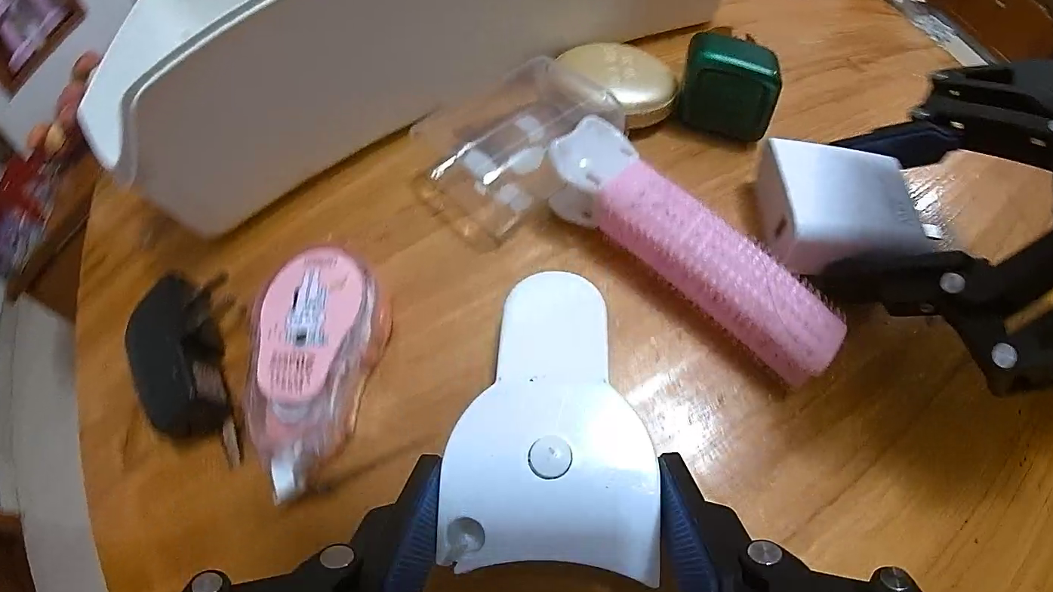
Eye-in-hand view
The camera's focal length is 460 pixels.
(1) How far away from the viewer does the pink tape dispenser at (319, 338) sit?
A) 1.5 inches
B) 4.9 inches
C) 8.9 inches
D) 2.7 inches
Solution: B
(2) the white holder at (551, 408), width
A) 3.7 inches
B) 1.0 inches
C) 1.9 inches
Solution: C
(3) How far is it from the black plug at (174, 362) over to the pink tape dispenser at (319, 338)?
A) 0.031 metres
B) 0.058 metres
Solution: B
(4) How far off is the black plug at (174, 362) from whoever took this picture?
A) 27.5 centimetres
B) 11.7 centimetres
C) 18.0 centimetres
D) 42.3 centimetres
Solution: B
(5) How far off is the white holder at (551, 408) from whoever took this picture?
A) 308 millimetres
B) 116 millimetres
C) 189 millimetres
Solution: B
